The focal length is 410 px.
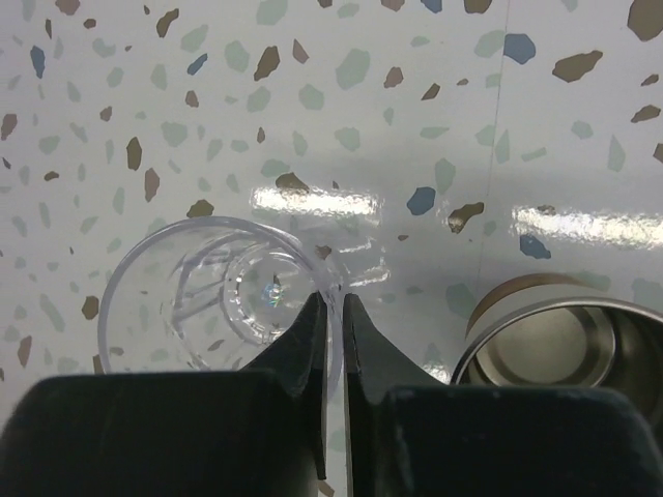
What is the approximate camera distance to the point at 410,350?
0.214 meters

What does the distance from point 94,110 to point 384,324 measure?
23.1 cm

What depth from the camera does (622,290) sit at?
181 millimetres

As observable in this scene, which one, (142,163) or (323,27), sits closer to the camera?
(323,27)

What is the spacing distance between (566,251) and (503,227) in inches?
1.16

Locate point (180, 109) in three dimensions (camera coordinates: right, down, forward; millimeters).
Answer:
(-95, -87, 243)

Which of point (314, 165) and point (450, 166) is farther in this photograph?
point (314, 165)

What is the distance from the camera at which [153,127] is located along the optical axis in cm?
25.0

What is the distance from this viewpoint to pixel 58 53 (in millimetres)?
268

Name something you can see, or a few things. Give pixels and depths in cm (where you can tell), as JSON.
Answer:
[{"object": "brown metallic cup", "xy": [560, 348], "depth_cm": 19.1}, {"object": "clear cup", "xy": [222, 294]}]

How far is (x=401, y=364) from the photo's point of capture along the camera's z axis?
83 mm

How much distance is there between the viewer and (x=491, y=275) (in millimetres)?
198

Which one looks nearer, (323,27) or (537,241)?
(537,241)

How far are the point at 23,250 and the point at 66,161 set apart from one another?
7.9cm

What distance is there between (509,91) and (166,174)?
0.649ft

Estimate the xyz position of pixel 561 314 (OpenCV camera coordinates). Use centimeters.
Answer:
(10.4, 2.8, 18.9)

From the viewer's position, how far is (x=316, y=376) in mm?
77

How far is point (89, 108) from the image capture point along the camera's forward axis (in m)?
0.265
